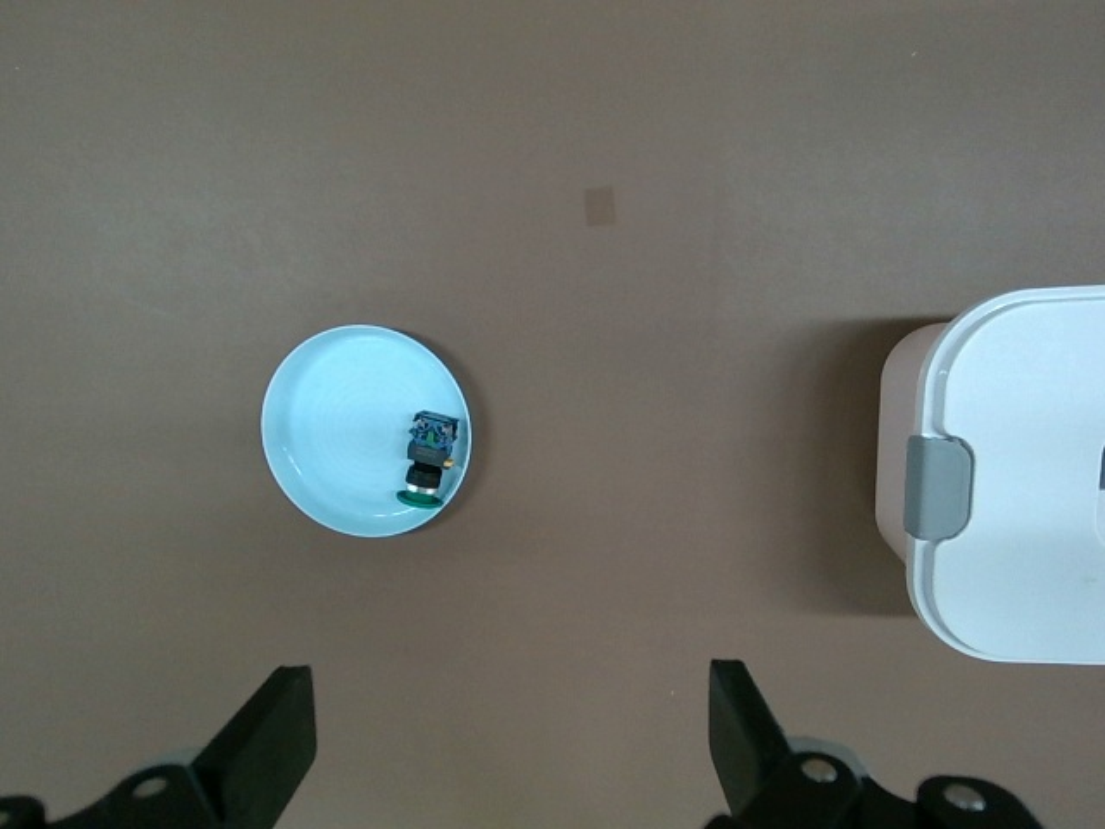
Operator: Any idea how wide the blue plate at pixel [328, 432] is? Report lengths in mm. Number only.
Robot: 185
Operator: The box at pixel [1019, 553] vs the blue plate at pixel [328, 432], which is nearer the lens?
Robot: box
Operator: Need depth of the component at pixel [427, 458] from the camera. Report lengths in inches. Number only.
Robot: 21.9
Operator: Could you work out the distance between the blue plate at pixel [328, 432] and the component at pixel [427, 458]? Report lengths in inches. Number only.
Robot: 4.0
